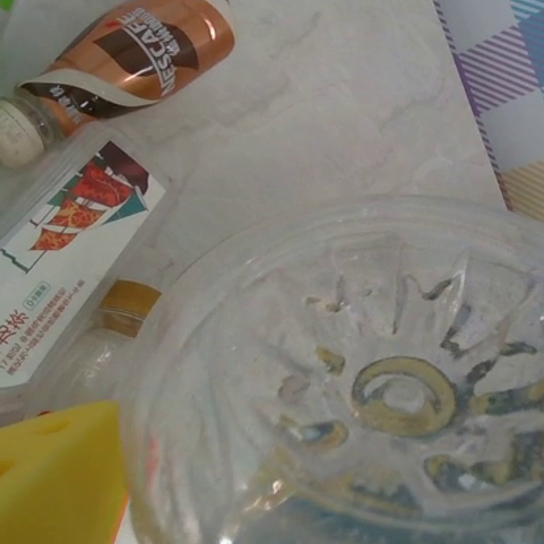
The white-labelled bottle at [42, 277] is the target; the vertical direction the brown-labelled bottle at [135, 46] needs to travel in the image is down.
Decreasing the gripper's distance from the white-labelled bottle at [42, 277] requires a lateral move to the left.
From the camera's view, relative to the white-labelled bottle at [42, 277], the brown-labelled bottle at [135, 46] is on the right.
